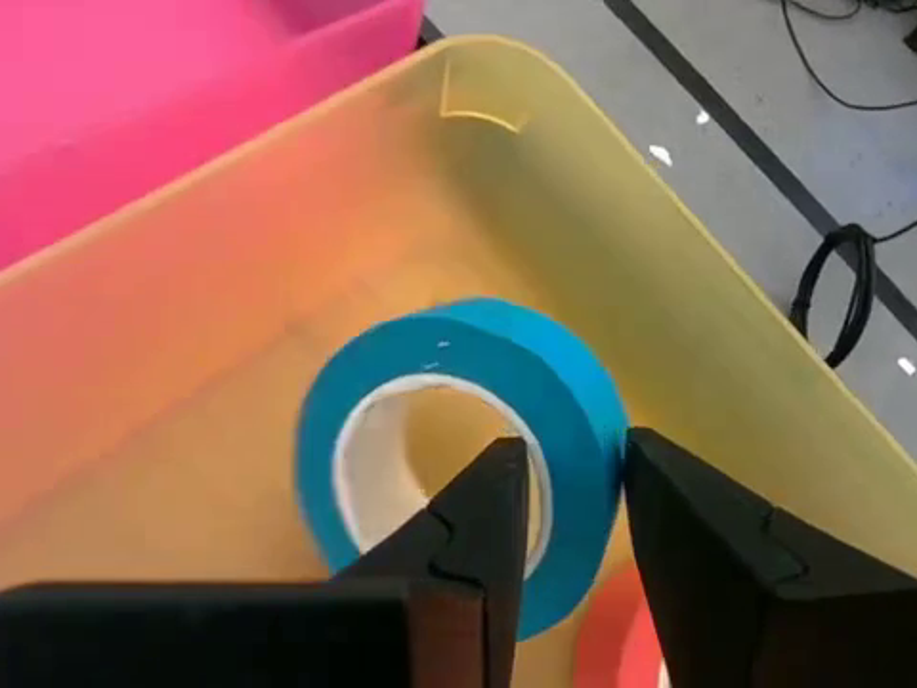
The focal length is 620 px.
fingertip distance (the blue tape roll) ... 1.0 inches
